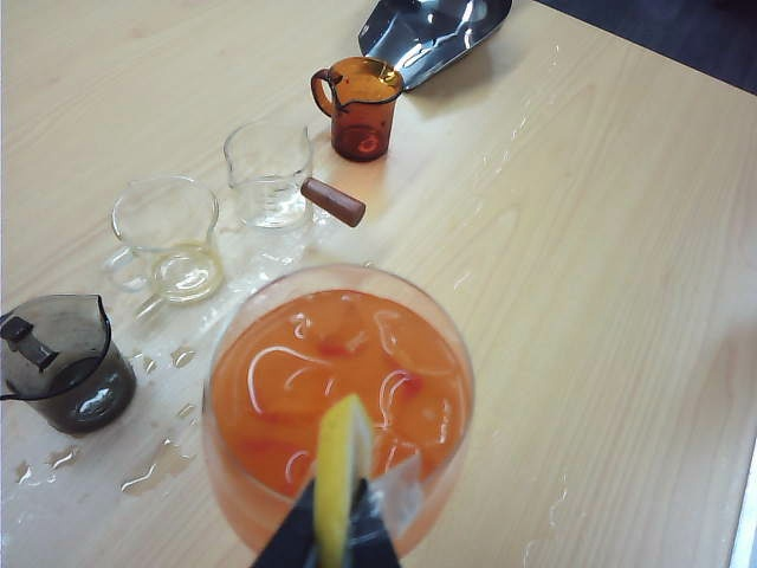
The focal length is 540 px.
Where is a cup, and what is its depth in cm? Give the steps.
Location: (363, 83)
Opposite edges: (331, 120), (400, 92)
Size in pixels = √((400 − 331)² + (120 − 92)²) = 74 px
Real size ≈ 5.9 cm
Depth = focal length × real size / size in pixels = 540 × 5.9 / 74 = 43.1 cm
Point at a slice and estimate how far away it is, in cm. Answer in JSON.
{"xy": [345, 434], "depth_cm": 9.5}
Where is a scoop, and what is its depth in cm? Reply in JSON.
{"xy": [419, 36], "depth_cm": 54.1}
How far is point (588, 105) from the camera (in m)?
0.530
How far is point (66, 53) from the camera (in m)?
0.487
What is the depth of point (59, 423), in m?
0.291
